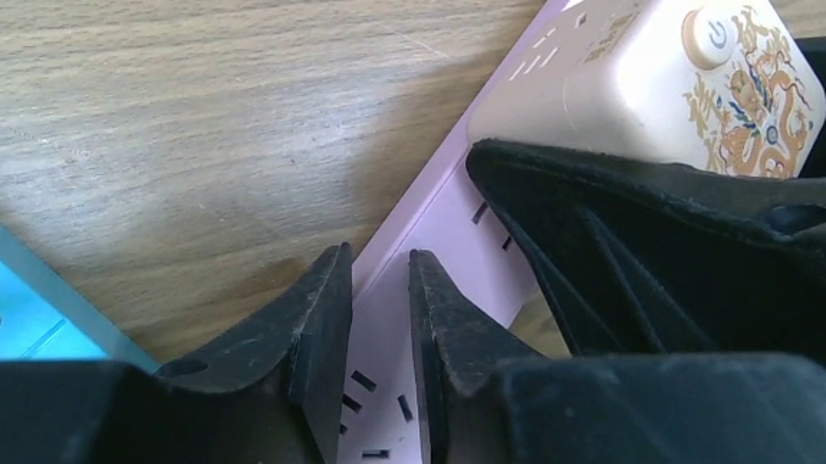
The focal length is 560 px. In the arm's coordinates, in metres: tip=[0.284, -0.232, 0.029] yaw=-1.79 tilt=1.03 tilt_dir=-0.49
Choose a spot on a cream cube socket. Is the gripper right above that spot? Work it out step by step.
Cream cube socket: at (678, 65)
Going straight down, the gripper lands at: (377, 260)
Error right in the picture ≈ 0.041 m
Error up in the picture ≈ 0.040 m
Picture right, in the arm's axes = (cos(yaw), sin(yaw)) = (cos(-1.79), sin(-1.79)) = (-0.217, -0.976)
Picture up, in the arm's axes = (-sin(yaw), cos(yaw)) = (0.976, -0.217)
Move = error right × picture right + error up × picture up = 0.041 × (-0.217, -0.976) + 0.040 × (0.976, -0.217) = (0.030, -0.049) m
New position = tip + move = (0.284, -0.232) + (0.030, -0.049) = (0.314, -0.281) m
Distance to move = √(0.030² + (-0.049)²) = 0.057 m
Lined up (within 0.02 m)? 0.057 ≥ 0.02, so no
